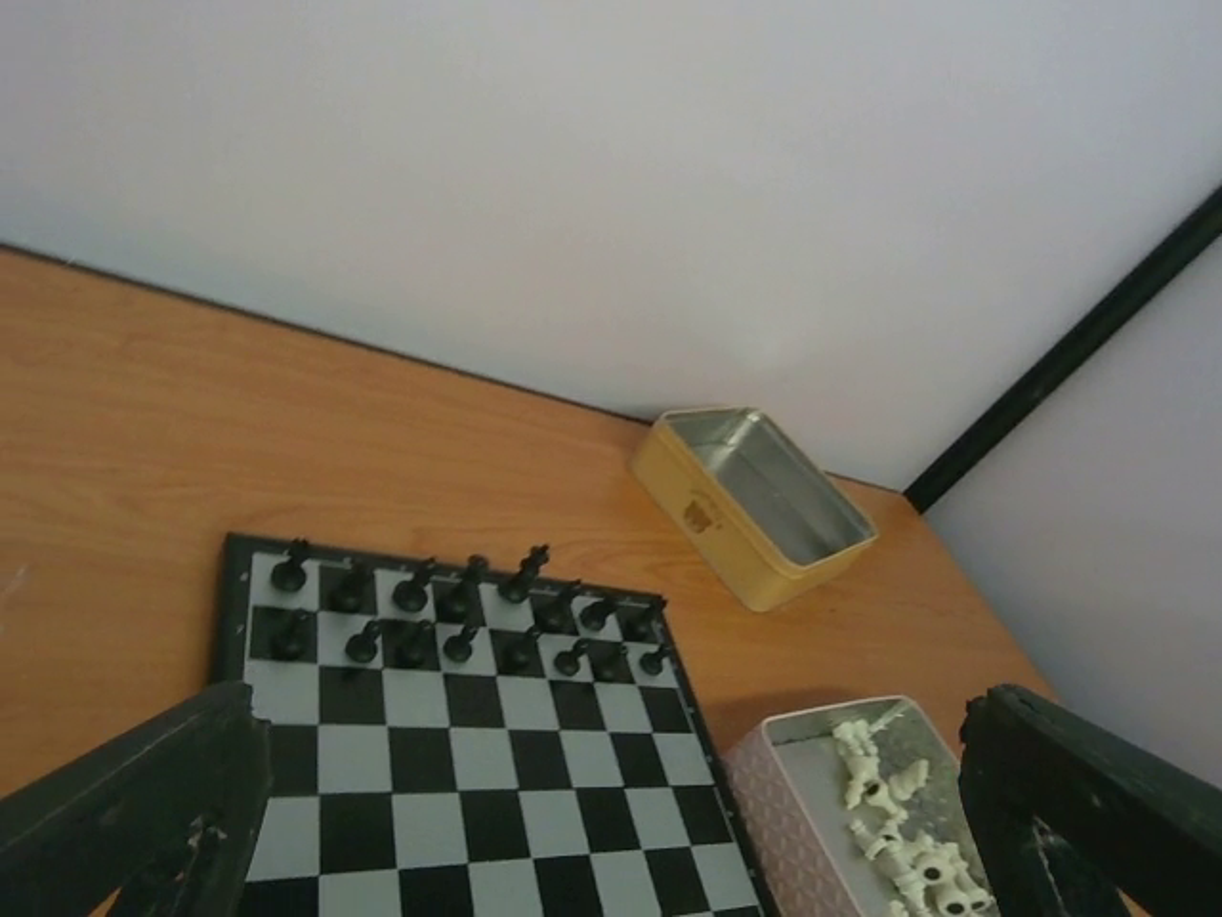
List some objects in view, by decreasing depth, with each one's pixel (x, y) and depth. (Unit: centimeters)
- yellow metal tin: [764, 516], 72.9 cm
- white chess piece: [913, 778], 51.2 cm
- black chess piece: [638, 627], 49.0 cm
- black chess piece: [596, 614], 46.7 cm
- black chess piece: [652, 661], 46.6 cm
- black chess piece: [516, 589], 44.9 cm
- black chess piece: [554, 616], 44.9 cm
- black chess piece: [608, 665], 44.4 cm
- black chess piece: [568, 661], 42.9 cm
- black chess piece: [457, 604], 41.9 cm
- black chess piece: [518, 656], 41.8 cm
- pink box: [787, 776], 41.5 cm
- black chess piece: [411, 595], 40.5 cm
- black chess piece: [457, 648], 39.6 cm
- black chess piece: [348, 595], 38.4 cm
- black chess piece: [413, 648], 38.4 cm
- black chess piece: [289, 575], 37.7 cm
- chessboard: [470, 738], 36.9 cm
- black chess piece: [361, 648], 36.7 cm
- black chess piece: [291, 642], 35.1 cm

